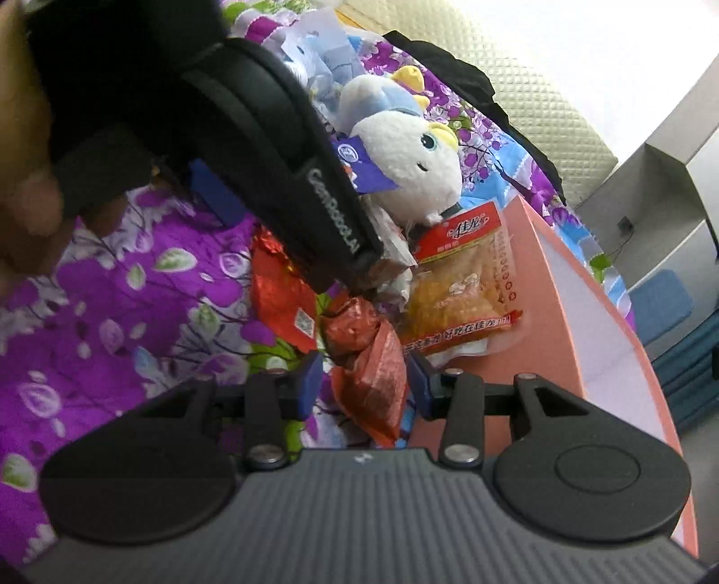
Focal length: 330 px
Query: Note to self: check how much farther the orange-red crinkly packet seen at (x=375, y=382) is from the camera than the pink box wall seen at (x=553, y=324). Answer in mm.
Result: 27
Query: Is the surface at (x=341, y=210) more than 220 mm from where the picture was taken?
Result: No.
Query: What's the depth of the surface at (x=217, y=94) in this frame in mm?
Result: 60
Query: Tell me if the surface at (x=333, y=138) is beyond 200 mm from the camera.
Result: Yes.
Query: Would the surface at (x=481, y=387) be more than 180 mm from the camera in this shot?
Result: No.
